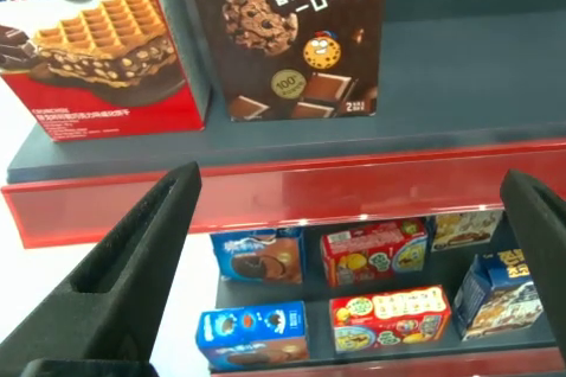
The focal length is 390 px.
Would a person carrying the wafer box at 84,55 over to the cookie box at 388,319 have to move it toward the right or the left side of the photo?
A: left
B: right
B
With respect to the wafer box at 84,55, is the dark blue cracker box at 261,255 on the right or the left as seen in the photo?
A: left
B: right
B
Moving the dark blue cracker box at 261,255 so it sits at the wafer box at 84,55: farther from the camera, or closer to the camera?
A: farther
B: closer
B
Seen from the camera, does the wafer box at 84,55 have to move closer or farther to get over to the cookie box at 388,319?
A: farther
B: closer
A
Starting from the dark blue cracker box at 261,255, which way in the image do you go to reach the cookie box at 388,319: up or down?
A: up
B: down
B
